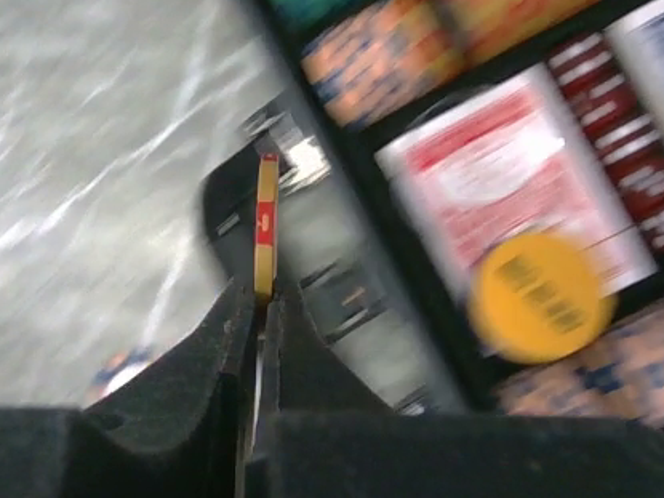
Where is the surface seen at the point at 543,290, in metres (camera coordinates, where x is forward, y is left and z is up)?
(0.263, -0.078, -0.015)

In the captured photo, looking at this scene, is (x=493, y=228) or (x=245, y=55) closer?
(x=493, y=228)

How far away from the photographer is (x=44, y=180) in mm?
304

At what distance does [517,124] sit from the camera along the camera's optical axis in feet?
0.87

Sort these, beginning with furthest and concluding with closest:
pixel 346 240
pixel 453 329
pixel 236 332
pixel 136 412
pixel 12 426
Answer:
1. pixel 346 240
2. pixel 453 329
3. pixel 236 332
4. pixel 136 412
5. pixel 12 426

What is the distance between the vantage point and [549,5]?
253 mm

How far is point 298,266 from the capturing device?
0.29 m

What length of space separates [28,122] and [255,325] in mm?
237

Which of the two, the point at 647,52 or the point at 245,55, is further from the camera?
the point at 245,55

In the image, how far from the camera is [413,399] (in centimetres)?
29.7

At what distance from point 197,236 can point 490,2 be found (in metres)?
0.15

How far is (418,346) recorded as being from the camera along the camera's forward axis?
0.25 meters

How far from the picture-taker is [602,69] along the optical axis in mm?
269

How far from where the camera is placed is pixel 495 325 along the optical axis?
0.26 m

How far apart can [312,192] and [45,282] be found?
127 millimetres

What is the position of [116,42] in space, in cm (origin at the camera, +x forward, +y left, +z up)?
(30.1, 9.7, 9.3)

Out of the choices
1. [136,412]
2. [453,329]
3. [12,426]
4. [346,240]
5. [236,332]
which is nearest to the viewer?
[12,426]

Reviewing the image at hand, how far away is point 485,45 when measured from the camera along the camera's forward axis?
0.26 metres

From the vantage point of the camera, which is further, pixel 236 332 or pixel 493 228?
pixel 493 228

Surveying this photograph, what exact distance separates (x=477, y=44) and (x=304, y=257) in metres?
0.11

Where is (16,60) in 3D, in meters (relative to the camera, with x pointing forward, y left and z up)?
(0.303, 0.144, 0.086)

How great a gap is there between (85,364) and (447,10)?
0.21 metres

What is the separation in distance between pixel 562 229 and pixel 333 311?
0.304 feet
